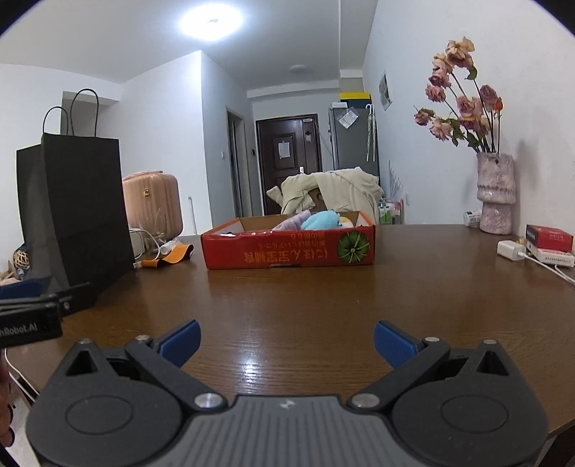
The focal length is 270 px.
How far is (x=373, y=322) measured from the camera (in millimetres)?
282

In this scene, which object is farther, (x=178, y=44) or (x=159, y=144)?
(x=159, y=144)

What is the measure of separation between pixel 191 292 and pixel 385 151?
8.741 ft

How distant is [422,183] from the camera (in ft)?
4.950

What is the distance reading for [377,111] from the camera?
253.8 cm

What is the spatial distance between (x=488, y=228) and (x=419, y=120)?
43.8cm

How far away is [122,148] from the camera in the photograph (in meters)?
2.867

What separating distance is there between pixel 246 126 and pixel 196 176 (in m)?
1.932

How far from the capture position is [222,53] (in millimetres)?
2590

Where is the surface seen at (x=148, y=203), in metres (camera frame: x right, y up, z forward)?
(-0.429, 0.171, 0.725)

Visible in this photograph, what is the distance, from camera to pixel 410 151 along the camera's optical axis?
1669mm

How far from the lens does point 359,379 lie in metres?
0.199

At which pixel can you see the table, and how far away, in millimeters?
(323, 305), 333 millimeters

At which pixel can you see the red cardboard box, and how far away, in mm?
(288, 252), 474 mm

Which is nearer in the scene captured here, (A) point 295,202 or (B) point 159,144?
(A) point 295,202

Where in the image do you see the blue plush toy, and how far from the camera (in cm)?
(321, 220), 54.2 cm

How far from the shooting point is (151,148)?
2821 millimetres

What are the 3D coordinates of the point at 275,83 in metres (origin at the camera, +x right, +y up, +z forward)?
(-0.247, 3.092, 3.958)

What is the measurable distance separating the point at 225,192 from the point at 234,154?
88.2cm

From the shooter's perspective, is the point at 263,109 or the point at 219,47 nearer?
the point at 219,47
